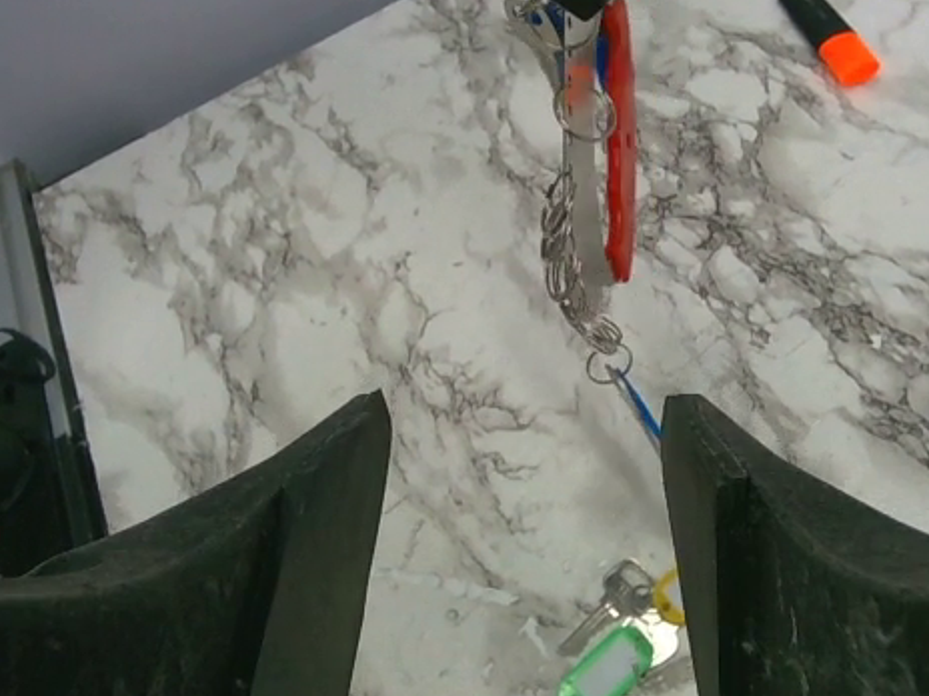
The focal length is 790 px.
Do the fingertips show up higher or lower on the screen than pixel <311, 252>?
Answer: Lower.
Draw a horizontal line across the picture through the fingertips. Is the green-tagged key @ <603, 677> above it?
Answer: No.
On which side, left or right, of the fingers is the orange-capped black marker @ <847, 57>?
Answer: right
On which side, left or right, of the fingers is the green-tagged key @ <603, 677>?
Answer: right
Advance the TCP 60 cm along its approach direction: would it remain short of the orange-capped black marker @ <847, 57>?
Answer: No.
